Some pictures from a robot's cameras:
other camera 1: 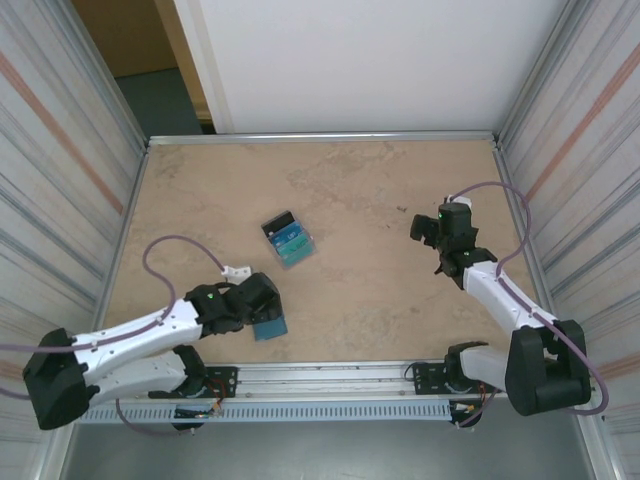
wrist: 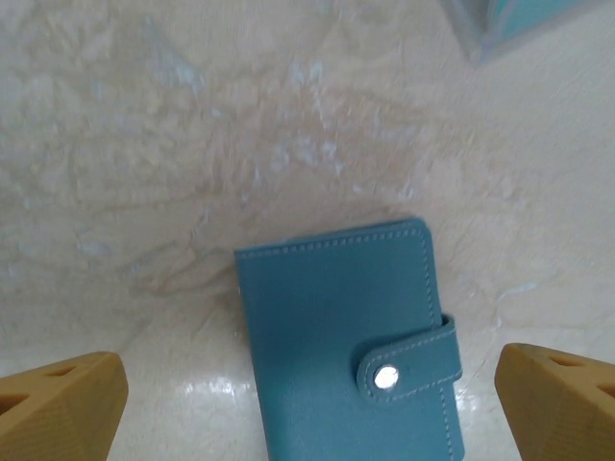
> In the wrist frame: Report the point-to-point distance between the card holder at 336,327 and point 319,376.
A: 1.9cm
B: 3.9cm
A
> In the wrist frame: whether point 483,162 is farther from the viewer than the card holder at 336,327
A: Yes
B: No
A
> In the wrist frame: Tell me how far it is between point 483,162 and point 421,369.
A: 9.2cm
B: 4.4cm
A
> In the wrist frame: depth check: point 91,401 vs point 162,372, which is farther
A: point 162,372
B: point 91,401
A
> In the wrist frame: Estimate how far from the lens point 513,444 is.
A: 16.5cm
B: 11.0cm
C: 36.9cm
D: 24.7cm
A
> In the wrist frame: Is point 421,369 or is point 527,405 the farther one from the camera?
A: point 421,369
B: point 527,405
A
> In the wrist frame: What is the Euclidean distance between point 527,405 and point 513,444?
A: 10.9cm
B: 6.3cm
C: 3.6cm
A
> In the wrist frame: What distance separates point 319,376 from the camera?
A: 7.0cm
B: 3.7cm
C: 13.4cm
C
